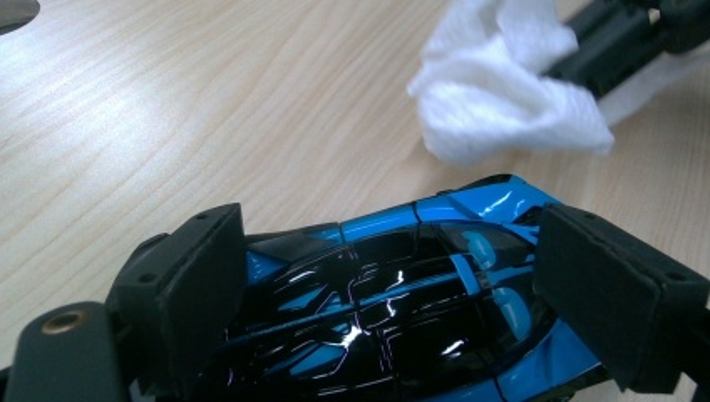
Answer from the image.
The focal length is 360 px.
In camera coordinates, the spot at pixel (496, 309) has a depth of 0.092 m.
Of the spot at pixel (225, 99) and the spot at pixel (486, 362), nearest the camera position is the spot at pixel (486, 362).
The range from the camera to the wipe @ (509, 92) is 0.115 m.
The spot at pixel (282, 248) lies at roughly 0.095 m from the camera.
